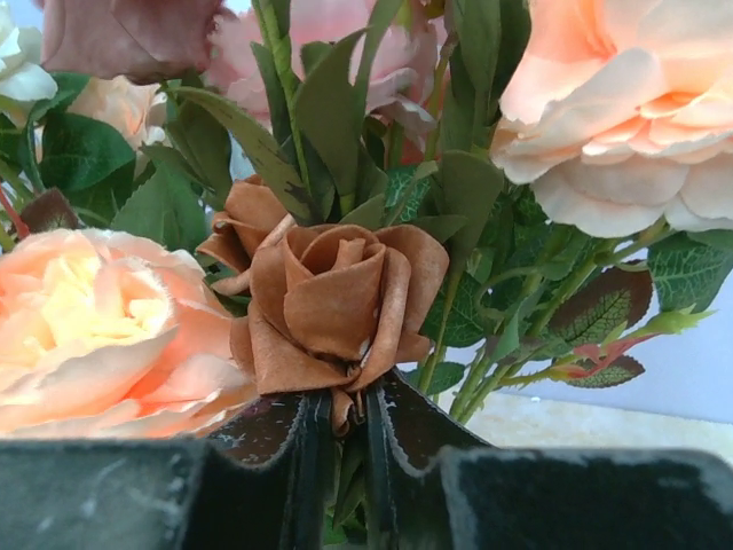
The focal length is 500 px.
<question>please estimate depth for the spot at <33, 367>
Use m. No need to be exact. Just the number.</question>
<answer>0.10</answer>
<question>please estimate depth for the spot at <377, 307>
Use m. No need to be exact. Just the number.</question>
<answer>0.11</answer>
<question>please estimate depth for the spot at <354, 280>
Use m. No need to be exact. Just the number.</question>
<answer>0.10</answer>
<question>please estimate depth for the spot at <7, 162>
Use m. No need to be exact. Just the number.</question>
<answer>0.17</answer>
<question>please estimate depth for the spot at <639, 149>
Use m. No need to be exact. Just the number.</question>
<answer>0.09</answer>
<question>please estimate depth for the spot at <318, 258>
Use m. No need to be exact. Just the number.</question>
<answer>0.11</answer>
